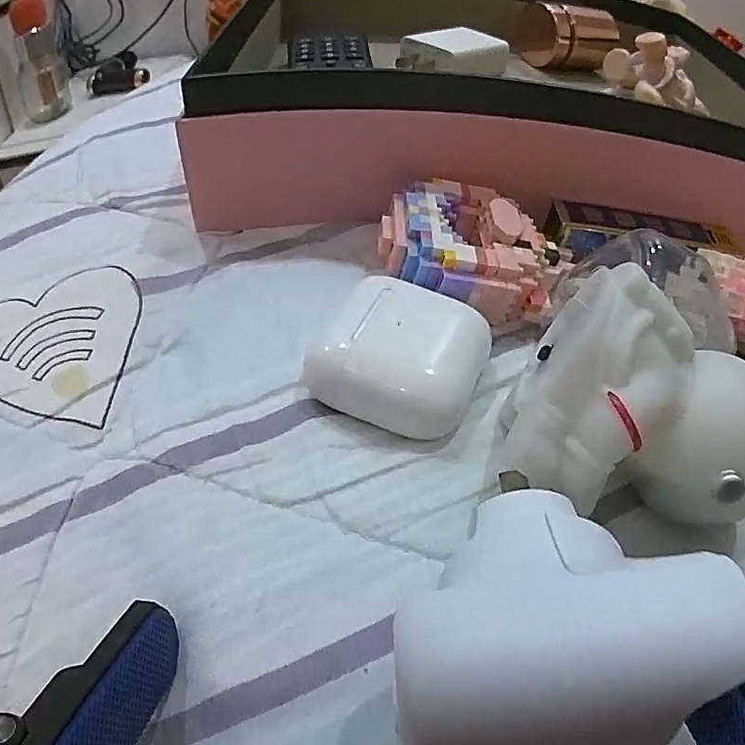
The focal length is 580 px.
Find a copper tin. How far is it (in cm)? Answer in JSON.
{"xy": [566, 35], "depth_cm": 27.9}
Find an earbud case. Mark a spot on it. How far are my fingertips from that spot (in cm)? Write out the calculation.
Where the fingertips would meet: pixel (410, 590), depth: about 13.1 cm
Earbud case: pixel (396, 357), depth: about 13.9 cm
Forward = object depth - fingertip depth = 13.9 - 13.1 = 0.8 cm
Right of the fingertips: about -0.3 cm
Down from the fingertips: about -5.5 cm
Straight-line distance = sqrt(forward^2 + right^2 + down^2) = sqrt(0.8^2 + (-0.3)^2 + (-5.5)^2) = 5.6 cm
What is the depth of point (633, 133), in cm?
16.7
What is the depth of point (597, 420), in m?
0.11
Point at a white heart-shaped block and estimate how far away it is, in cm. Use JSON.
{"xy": [569, 666], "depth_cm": 7.5}
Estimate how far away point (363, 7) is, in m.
0.30
